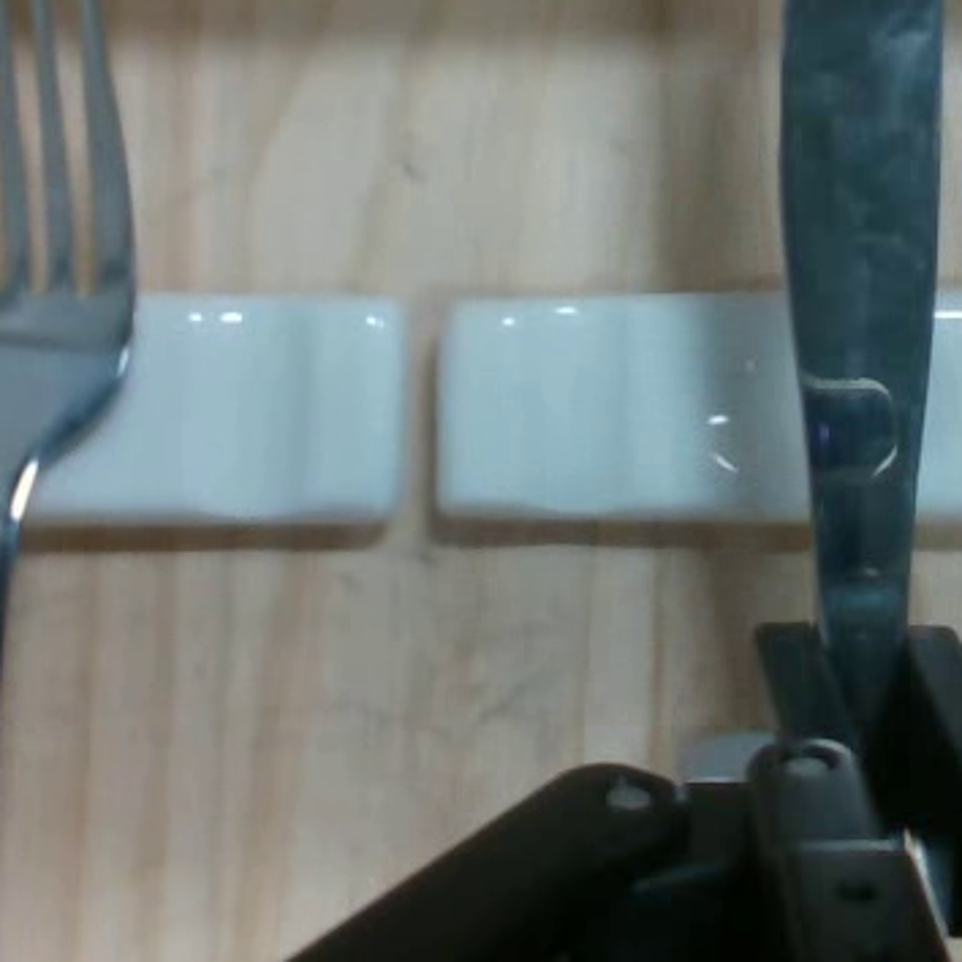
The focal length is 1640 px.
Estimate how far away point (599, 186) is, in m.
0.259
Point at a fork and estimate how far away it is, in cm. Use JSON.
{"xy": [31, 351], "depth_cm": 24.2}
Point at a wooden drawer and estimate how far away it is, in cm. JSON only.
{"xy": [449, 20], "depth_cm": 26.4}
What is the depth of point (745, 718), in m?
0.243
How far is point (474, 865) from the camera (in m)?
0.123
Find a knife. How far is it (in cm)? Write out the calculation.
Position in the image: (865, 12)
Edges: (786, 248), (935, 252)
Apparent span = √((935 - 786)² + (252 - 248)²) = 149 px
Actual span ≈ 1.6 cm
Distance from the camera = focal length · actual span / apparent span = 1640 · 1.6 / 149 = 17.6 cm
